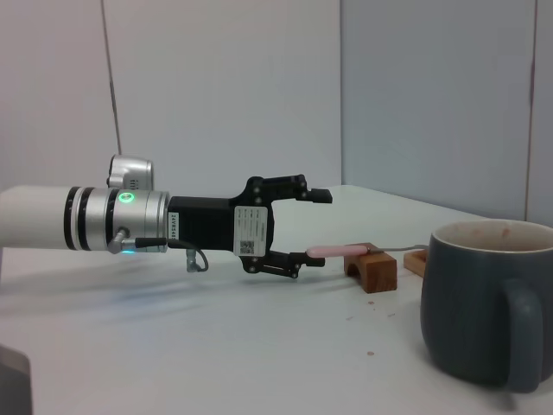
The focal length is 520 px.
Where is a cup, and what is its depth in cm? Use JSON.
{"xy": [486, 306], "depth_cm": 30.9}
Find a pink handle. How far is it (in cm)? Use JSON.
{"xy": [340, 250], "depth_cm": 48.4}
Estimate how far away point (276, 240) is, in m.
0.662
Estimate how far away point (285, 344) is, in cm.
39.0
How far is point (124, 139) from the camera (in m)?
0.836
